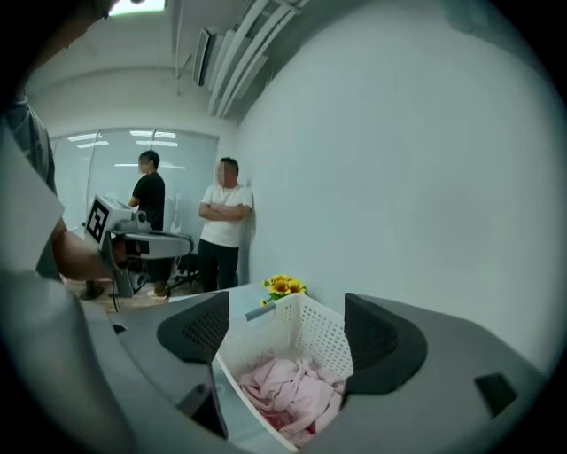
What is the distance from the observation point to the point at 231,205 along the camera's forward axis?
1.056 metres

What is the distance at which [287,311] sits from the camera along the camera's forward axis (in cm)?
33.1

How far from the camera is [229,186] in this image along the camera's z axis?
109.7 cm

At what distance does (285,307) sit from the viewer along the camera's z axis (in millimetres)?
327

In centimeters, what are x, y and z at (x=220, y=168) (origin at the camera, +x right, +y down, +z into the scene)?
(-56.1, -49.6, 105.3)

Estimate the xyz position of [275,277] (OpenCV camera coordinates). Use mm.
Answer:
(-37, 223, 557)

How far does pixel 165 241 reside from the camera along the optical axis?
15.2 centimetres

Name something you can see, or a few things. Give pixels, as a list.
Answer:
- black shirt (149, 208)

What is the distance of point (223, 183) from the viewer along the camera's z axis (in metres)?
1.078

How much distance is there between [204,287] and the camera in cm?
112.9

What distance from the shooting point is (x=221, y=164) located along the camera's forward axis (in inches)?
41.18
